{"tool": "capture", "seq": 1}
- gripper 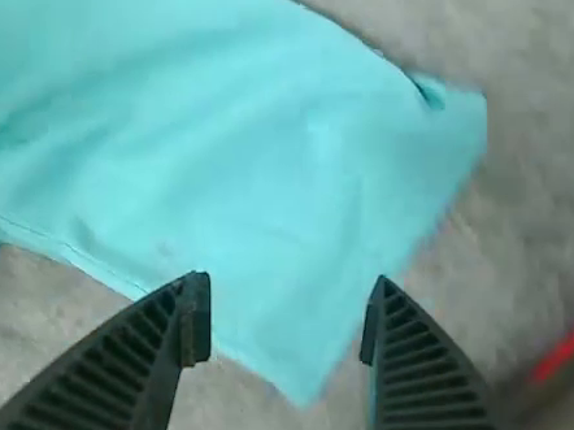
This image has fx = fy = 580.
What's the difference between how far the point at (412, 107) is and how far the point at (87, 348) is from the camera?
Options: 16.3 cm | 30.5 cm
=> 16.3 cm
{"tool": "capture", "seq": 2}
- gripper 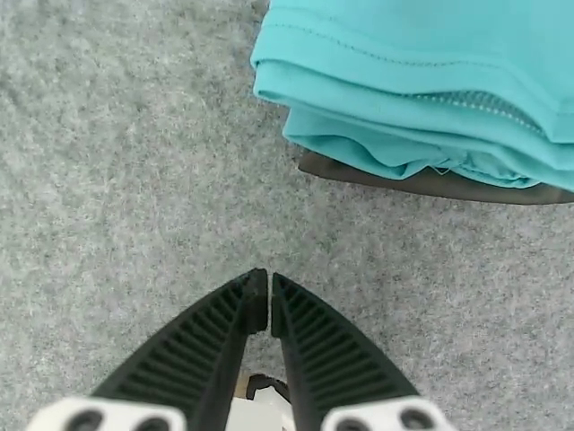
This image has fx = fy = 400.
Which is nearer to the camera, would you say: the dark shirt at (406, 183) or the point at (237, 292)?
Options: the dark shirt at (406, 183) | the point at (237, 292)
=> the point at (237, 292)
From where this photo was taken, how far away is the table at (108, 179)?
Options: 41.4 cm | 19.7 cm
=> 19.7 cm
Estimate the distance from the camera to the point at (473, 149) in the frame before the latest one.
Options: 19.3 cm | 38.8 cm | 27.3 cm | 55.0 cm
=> 27.3 cm
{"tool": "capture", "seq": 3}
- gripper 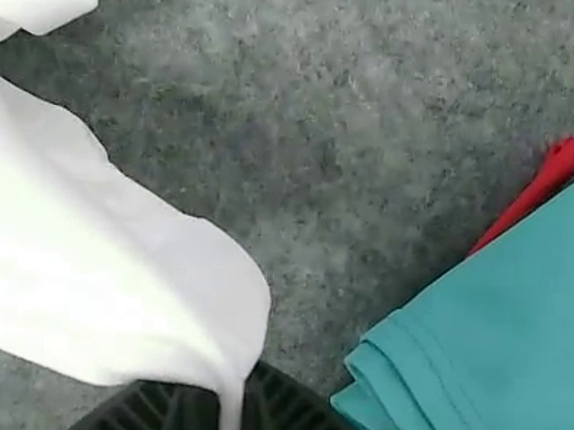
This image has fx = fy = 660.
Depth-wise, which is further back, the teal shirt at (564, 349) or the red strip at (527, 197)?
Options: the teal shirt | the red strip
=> the red strip
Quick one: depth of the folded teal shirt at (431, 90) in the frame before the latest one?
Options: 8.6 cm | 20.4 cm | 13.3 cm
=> 13.3 cm
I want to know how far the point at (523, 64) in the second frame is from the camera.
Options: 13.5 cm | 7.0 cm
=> 13.5 cm
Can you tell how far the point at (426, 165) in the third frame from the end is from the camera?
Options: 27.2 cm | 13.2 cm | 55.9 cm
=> 27.2 cm
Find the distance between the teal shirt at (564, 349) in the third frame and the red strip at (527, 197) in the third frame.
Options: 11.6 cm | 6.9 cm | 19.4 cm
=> 6.9 cm
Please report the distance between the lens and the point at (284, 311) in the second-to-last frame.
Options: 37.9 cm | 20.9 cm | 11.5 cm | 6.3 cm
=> 11.5 cm
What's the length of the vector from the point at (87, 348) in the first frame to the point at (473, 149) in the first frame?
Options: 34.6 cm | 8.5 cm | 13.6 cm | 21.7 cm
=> 21.7 cm
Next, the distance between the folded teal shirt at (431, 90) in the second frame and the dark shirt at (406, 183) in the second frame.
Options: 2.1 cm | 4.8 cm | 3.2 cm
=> 4.8 cm
